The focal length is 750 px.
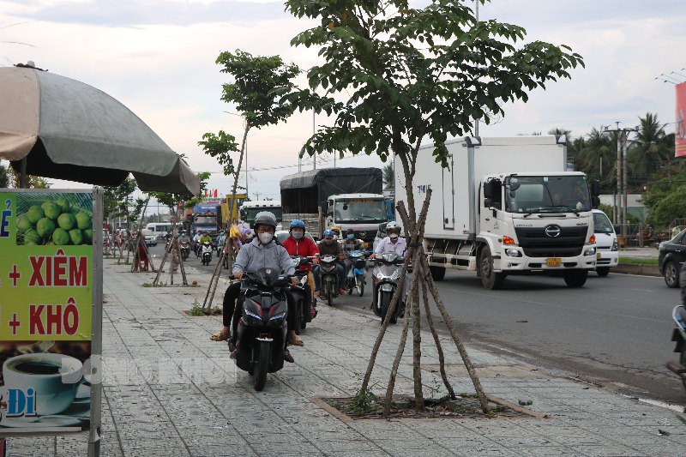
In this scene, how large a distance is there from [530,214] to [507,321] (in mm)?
5187

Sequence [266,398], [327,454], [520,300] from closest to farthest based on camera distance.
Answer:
[327,454] < [266,398] < [520,300]

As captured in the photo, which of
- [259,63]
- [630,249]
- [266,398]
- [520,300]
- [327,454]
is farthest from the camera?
[630,249]

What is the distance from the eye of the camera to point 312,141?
21.0 feet

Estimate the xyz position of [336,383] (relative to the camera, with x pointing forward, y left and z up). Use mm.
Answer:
(7191, 61, -1483)

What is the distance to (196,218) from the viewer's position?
5178 cm

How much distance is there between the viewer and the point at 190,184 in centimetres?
601

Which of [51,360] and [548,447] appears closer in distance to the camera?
[51,360]

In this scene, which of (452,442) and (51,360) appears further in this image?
(452,442)

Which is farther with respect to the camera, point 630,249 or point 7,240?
point 630,249

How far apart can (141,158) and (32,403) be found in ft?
5.88

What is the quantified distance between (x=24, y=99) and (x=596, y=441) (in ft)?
14.2

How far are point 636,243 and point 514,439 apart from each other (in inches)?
1872

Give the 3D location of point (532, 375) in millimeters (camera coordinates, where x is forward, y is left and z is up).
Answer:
(7730, -1951, -1515)

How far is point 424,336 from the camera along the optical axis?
1066 centimetres

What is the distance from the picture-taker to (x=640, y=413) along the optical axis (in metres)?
6.03

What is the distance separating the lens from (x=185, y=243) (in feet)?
117

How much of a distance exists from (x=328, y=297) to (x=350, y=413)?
9.65 metres

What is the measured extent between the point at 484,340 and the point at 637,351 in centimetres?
210

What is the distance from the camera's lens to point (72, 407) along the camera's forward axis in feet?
13.8

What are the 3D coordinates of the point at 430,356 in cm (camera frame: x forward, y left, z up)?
(889, -104, -151)

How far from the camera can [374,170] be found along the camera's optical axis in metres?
30.3

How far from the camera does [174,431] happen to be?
5344 millimetres
